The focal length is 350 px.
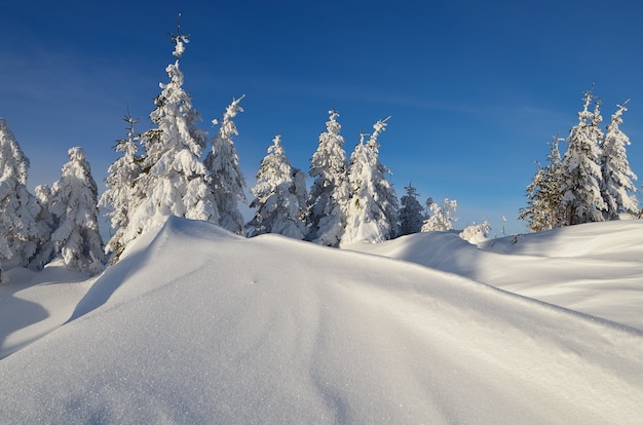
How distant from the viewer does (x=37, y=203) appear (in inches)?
821

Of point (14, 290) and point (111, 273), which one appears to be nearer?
point (111, 273)

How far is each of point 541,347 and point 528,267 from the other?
3.25 meters

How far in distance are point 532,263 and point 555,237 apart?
3.81 meters

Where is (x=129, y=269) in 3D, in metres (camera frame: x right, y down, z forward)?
(-1.83, 0.54, 3.34)

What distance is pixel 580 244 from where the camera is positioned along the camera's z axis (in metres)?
6.74

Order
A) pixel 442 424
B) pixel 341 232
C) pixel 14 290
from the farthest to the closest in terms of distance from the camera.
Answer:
pixel 341 232, pixel 14 290, pixel 442 424

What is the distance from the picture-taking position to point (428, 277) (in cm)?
283

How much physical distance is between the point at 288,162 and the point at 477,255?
19008 mm

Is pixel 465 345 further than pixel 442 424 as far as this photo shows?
Yes

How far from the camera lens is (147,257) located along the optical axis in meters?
3.45

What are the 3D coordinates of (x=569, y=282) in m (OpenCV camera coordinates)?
(2.63, 0.75, 3.71)

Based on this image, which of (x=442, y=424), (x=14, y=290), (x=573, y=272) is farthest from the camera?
(x=14, y=290)

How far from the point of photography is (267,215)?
2362 centimetres

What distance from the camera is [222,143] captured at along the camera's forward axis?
18891 mm

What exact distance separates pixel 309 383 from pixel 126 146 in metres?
22.4

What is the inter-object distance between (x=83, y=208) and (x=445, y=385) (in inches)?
967

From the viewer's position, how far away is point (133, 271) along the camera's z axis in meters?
3.24

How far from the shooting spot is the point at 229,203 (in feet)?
62.8

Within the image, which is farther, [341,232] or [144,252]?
[341,232]

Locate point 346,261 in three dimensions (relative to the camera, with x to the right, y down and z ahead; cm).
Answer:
(24, 46, 331)

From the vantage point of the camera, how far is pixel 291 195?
23156 mm

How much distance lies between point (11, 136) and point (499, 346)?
26621mm
